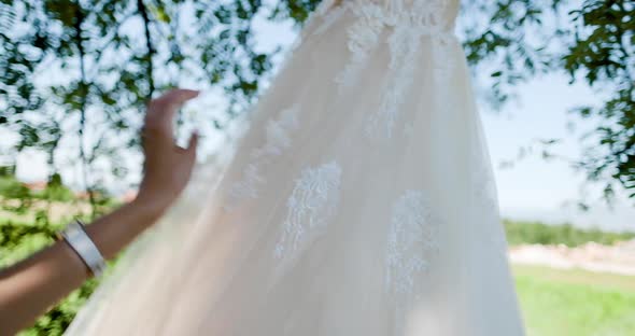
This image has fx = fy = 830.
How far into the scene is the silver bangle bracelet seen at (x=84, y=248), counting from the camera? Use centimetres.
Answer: 88.7 cm
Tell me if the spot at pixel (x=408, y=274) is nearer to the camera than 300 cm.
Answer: yep
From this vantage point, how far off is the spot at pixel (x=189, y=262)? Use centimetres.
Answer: 127.6 cm
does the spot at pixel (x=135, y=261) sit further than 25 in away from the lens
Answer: yep
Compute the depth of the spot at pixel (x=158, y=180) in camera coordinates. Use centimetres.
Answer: 97.6 cm
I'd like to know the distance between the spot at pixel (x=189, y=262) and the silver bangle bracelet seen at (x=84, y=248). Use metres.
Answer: 0.397 m
